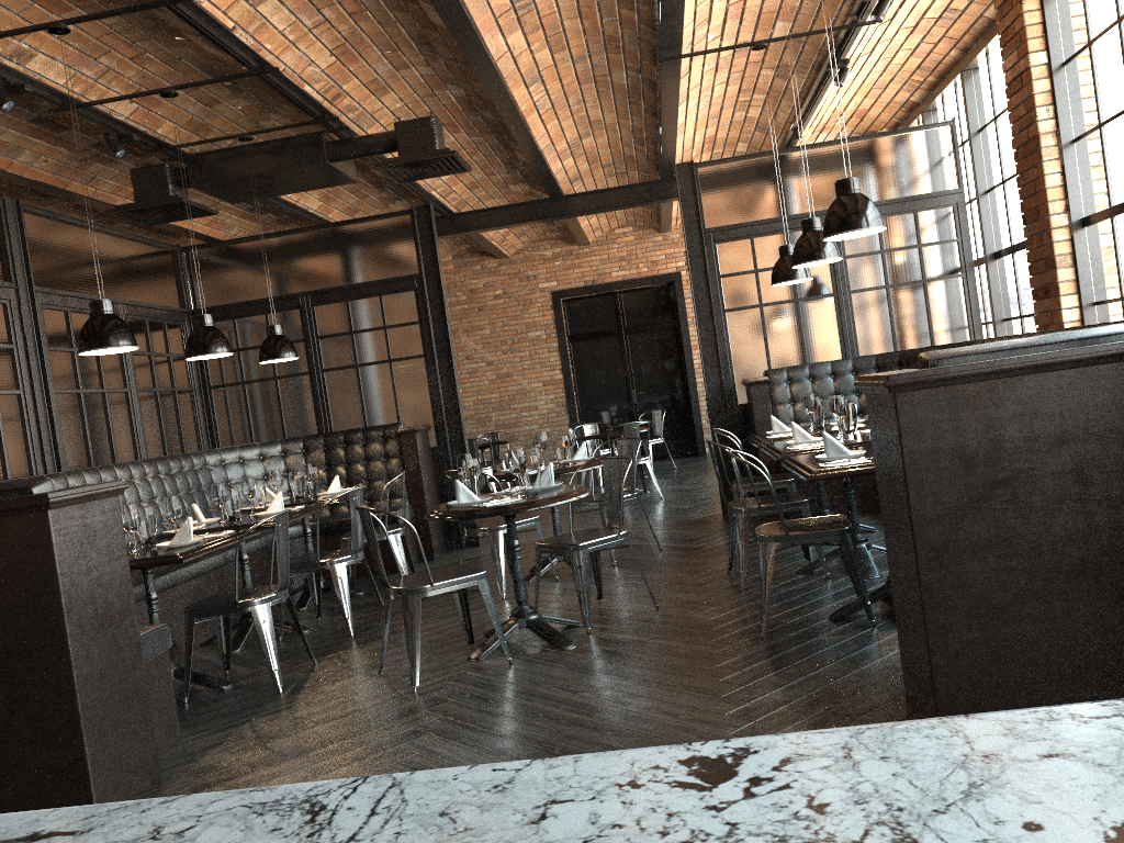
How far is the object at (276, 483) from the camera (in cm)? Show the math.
Endpoints: (277, 469), (277, 492)
True size ≈ 17.0 cm
Size in pixels = 492 - 469 = 23 px
Focal length ≈ 970 px
Distance = focal length * true size / size in pixels = 970 * 17.0 / 23 = 717.0 cm
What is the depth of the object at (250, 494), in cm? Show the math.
Endpoints: (249, 479), (249, 514)
True size ≈ 22.4 cm
Size in pixels = 514 - 479 = 35 px
Distance = focal length * true size / size in pixels = 970 * 22.4 / 35 = 620.8 cm
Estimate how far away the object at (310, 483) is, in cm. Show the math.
Endpoints: (310, 463), (310, 498)
True size ≈ 25.3 cm
Size in pixels = 498 - 463 = 35 px
Distance = focal length * true size / size in pixels = 970 * 25.3 / 35 = 701.2 cm
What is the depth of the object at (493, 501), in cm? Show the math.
Endpoints: (469, 505), (523, 500)
True size ≈ 26.8 cm
Size in pixels = sqrt((523 - 469)^2 + (505 - 500)^2) = 54 px
Distance = focal length * true size / size in pixels = 970 * 26.8 / 54 = 481.4 cm
